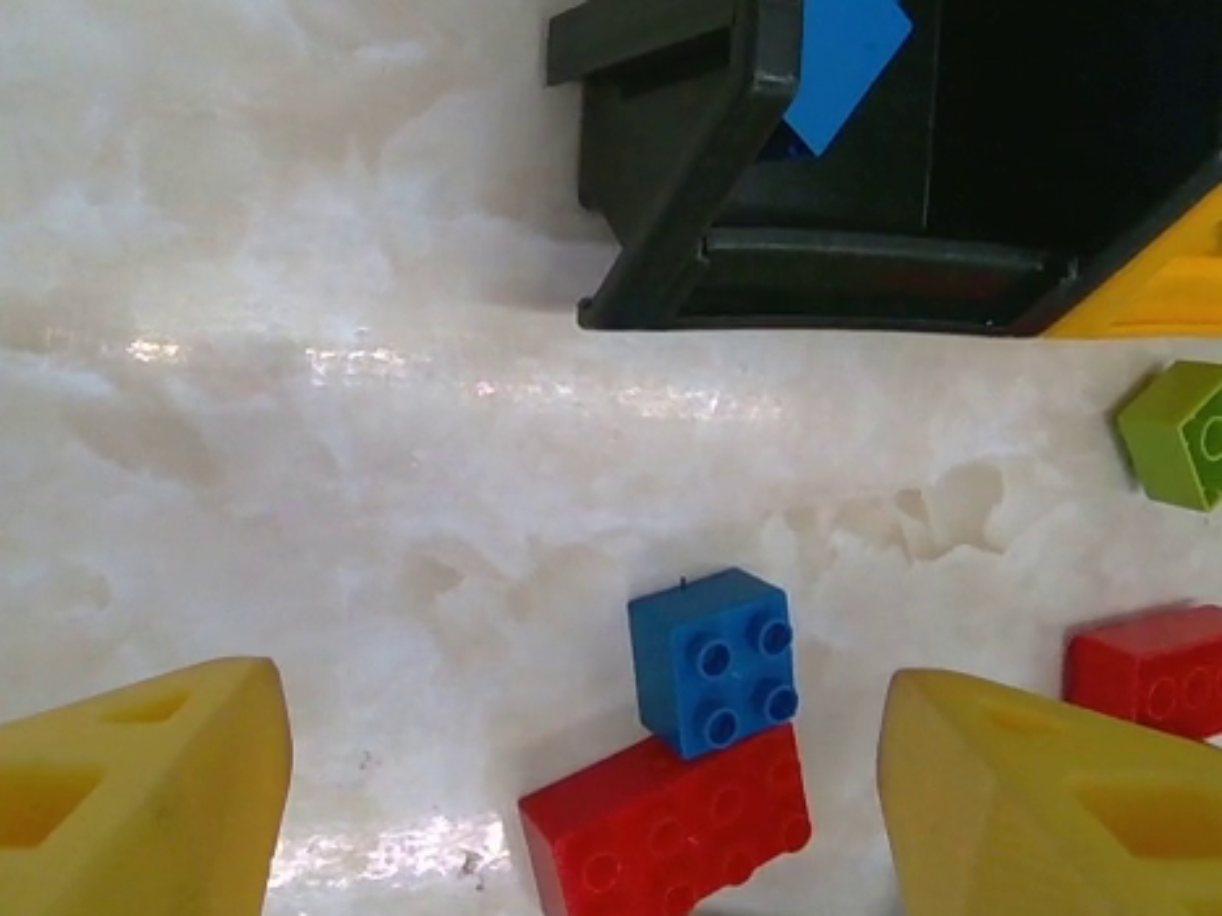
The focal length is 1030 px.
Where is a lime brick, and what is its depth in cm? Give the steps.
Location: (1189, 430)
Endpoints: (1166, 370), (1221, 498)
Size in pixels = sqrt((1221 - 1166)^2 + (498 - 370)^2) = 139 px
Actual size: about 3.9 cm
Distance = focal length * actual size / size in pixels = 1030 * 3.9 / 139 = 28.9 cm
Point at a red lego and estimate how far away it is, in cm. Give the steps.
Location: (642, 830)
Endpoints: (539, 890), (799, 767)
Size in pixels = sqrt((799 - 539)^2 + (890 - 767)^2) = 288 px
Actual size: about 6.6 cm
Distance = focal length * actual size / size in pixels = 1030 * 6.6 / 288 = 23.6 cm
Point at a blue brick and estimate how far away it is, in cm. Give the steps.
Location: (713, 634)
Endpoints: (704, 579), (724, 746)
Size in pixels = sqrt((724 - 704)^2 + (746 - 579)^2) = 168 px
Actual size: about 3.7 cm
Distance = focal length * actual size / size in pixels = 1030 * 3.7 / 168 = 22.7 cm
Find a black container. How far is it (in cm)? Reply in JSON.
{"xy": [1068, 95], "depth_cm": 22.9}
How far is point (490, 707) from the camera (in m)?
0.226
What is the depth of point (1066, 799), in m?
0.067
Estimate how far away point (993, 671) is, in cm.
29.5
